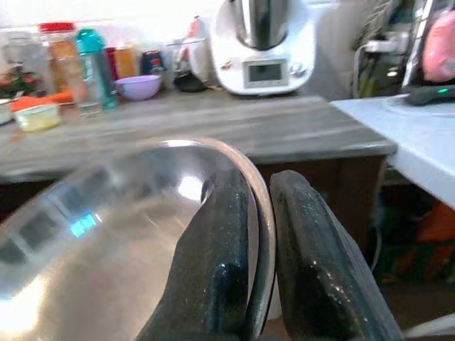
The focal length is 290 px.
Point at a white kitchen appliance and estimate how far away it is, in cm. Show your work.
Position in the image: (263, 39)
Edges: (211, 47), (315, 47)
Size in the image = 315 - 211 = 104 px
Actual size ≈ 28.8 cm
Distance = focal length × actual size / size in the image = 290 × 28.8 / 104 = 80.3 cm
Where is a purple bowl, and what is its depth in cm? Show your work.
Position in the image: (139, 88)
Edges: (117, 90), (159, 86)
Size in the image = √((159 - 117)² + (90 - 86)²) = 42 px
Actual size ≈ 12.5 cm
Distance = focal length × actual size / size in the image = 290 × 12.5 / 42 = 86.3 cm
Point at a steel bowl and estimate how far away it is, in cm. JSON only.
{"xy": [87, 249], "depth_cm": 17.4}
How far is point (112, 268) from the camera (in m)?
0.16
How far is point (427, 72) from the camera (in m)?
0.67
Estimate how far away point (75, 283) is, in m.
0.16
